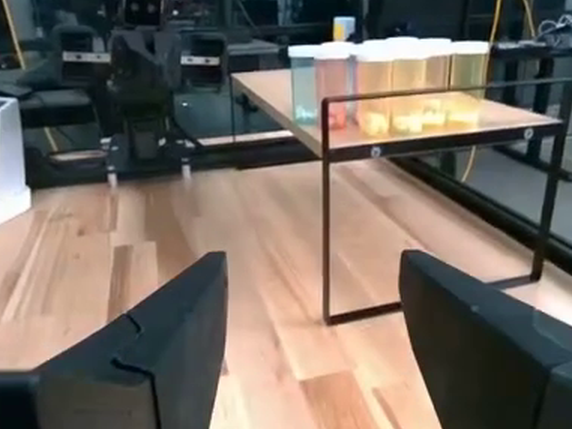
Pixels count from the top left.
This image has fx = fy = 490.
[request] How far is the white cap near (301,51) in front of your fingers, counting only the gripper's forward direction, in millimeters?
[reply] approximately 304 mm
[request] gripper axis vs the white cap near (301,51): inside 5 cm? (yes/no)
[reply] yes
